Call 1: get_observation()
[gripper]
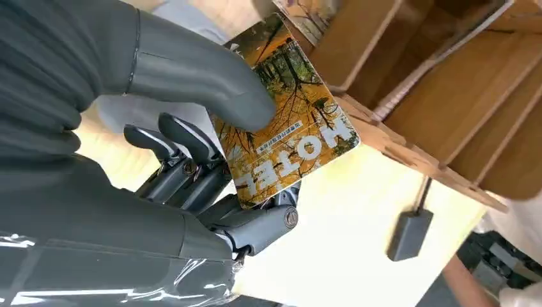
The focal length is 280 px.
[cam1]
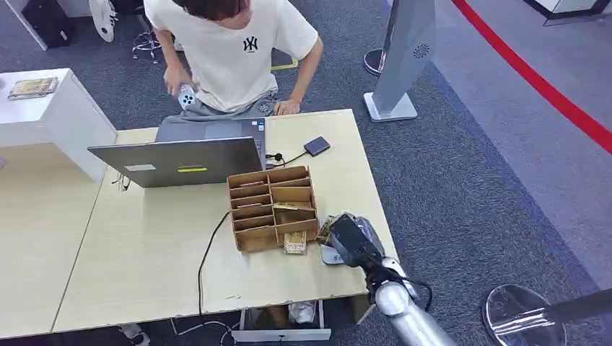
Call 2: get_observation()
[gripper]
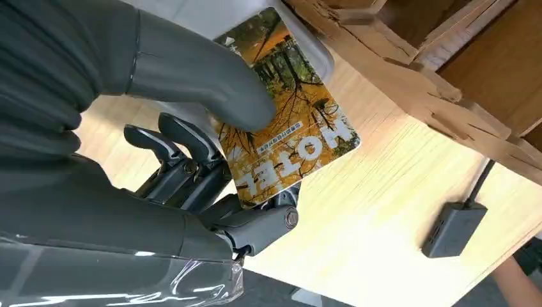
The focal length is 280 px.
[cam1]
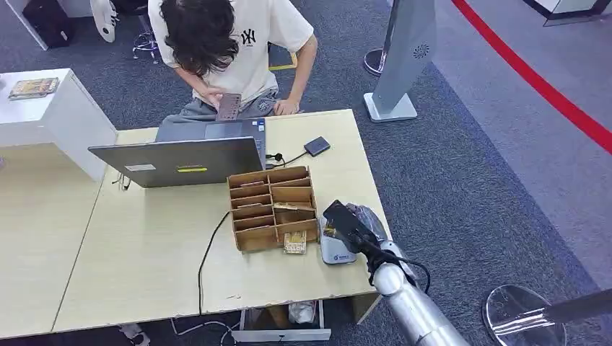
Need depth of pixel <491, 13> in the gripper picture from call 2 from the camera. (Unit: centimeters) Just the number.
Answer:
14.0
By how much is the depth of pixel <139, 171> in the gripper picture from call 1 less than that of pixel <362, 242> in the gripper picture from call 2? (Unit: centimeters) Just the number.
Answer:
9.8
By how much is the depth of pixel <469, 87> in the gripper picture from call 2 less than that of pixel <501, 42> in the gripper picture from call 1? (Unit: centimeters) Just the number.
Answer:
4.3
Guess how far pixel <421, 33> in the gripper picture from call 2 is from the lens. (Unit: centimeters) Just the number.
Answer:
14.6
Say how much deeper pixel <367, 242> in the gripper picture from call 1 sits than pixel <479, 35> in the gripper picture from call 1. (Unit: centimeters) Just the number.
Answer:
16.2
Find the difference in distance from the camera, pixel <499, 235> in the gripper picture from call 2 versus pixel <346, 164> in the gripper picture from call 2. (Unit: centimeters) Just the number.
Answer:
13.8
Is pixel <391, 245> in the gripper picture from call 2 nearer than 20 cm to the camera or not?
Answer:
nope
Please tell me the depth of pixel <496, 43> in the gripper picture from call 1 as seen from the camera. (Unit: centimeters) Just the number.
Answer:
18.0
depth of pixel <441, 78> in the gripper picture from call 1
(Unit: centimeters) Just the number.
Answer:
19.3
